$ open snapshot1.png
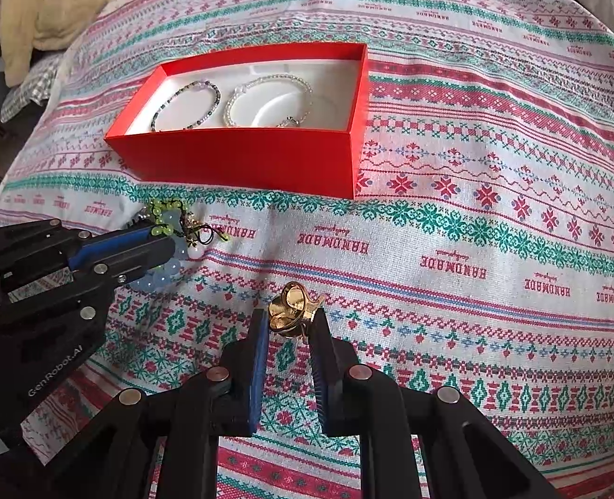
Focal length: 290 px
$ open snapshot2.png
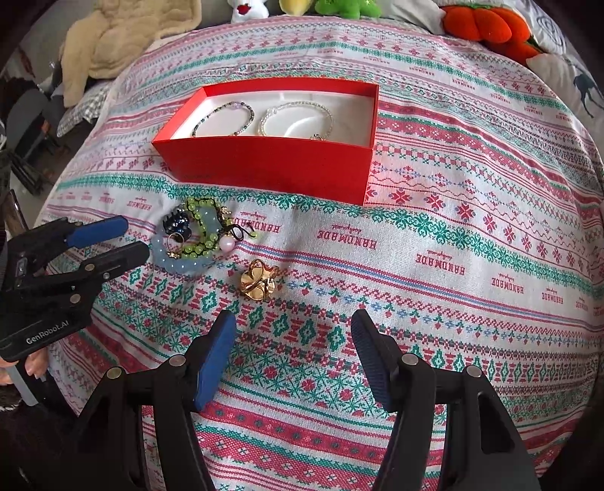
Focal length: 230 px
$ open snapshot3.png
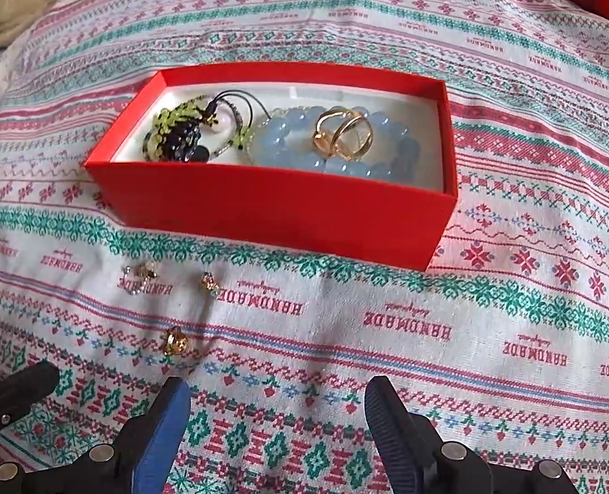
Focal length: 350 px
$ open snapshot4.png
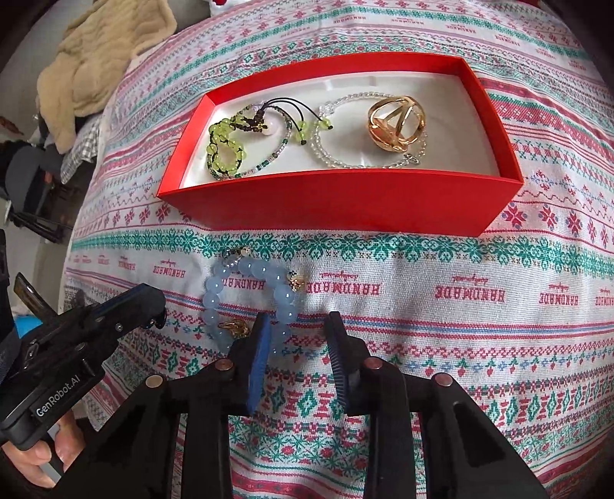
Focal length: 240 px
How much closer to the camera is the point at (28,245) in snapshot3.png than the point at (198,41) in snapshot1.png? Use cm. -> 6.9 cm.
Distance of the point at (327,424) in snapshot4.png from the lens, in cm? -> 10.7 cm.
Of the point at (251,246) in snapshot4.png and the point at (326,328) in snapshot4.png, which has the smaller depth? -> The point at (326,328) in snapshot4.png.
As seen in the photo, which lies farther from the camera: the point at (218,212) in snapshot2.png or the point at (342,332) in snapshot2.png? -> The point at (218,212) in snapshot2.png.
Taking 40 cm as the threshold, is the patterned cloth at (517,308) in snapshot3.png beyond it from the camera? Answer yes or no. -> No.
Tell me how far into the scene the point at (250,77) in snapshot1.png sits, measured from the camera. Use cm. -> 18.8 cm.
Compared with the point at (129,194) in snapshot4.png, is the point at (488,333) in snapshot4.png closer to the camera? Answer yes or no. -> Yes.
